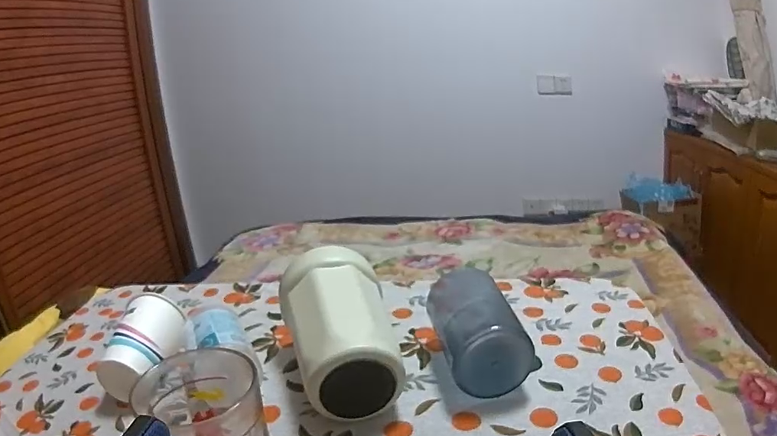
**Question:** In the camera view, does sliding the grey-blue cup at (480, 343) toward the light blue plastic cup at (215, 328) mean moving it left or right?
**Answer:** Left

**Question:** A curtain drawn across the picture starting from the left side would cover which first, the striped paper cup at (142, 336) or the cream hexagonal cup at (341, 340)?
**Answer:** The striped paper cup

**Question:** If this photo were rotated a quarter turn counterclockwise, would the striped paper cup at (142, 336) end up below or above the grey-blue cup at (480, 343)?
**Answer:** Below

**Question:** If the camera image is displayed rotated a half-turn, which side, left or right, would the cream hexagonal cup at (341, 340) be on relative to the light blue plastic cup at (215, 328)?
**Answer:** Left

